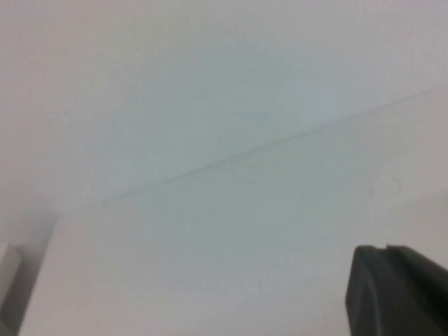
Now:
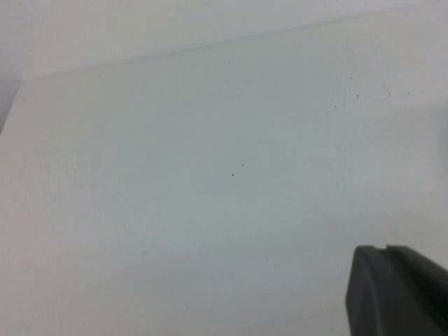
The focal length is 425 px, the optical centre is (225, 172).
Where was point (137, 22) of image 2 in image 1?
[163, 149]
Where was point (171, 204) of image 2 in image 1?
[213, 327]
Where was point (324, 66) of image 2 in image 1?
[340, 165]
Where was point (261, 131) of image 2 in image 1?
[290, 238]
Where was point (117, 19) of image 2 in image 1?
[145, 150]
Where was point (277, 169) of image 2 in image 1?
[311, 277]
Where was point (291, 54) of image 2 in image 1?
[307, 156]
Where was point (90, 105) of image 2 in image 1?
[128, 231]
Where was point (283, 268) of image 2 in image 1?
out of view
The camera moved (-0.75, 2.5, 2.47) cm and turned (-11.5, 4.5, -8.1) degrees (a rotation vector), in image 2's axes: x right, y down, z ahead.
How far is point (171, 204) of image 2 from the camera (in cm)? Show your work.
Same point in image 1: (213, 327)
Lens distortion: small
Corrected for the turn = (213, 327) rotated by (11.5, -4.5, 8.1) degrees = (166, 231)
Parallax in y = 231 - 204 = 27 px
Pixels from centre = 231 - 172 = 59 px
Depth = (focal length * move down - pixels from centre * move ahead) / parallax = (425 * 2.5 - 59 * 2.47) / 27 = (1062.5 - 145.73) / 27 = 916.77 / 27 = 34.0 cm
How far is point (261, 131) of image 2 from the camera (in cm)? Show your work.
Same point in image 1: (290, 238)
Lens distortion: small
Corrected for the turn = (290, 238) rotated by (11.5, -4.5, 8.1) degrees = (252, 158)
Parallax in y = 158 - 131 = 27 px
Pixels from centre = 158 - 172 = -14 px
Depth = (focal length * move down - pixels from centre * move ahead) / parallax = (425 * 2.5 - (-14) * 2.47) / 27 = (1062.5 - (-34.58)) / 27 = 1097.08 / 27 = 40.6 cm
